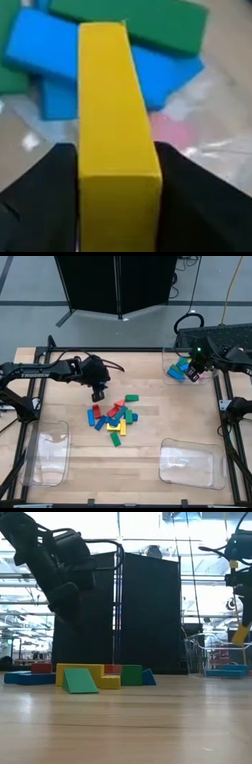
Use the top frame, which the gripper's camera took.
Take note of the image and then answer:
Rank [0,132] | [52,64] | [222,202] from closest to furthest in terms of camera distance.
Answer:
[222,202] < [52,64] < [0,132]

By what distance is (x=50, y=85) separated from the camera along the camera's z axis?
22.0cm

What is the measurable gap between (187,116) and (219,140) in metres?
0.022

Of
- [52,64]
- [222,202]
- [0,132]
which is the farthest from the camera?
[0,132]

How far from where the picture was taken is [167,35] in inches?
8.93

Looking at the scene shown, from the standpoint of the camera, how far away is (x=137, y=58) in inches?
9.02

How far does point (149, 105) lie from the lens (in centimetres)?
23.1

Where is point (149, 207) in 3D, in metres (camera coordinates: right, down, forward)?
(0.004, 0.014, 0.091)

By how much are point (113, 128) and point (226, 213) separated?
1.32 inches

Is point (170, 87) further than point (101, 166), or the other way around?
point (170, 87)

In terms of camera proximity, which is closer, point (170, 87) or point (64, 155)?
point (64, 155)

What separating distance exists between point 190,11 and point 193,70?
31 millimetres

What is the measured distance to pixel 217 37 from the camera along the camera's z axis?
0.271 m

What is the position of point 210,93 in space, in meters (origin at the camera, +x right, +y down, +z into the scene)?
(0.044, -0.018, 0.269)

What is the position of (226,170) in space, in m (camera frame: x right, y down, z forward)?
(0.052, 0.023, 0.271)

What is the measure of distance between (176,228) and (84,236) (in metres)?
0.017

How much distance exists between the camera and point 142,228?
0.093m

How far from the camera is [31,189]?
7.9 centimetres

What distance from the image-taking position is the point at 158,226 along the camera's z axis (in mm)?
95

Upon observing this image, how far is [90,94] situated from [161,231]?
1.41 inches

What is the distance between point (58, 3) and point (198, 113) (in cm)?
9.9

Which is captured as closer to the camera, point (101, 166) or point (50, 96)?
point (101, 166)

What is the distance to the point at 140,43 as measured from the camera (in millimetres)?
228
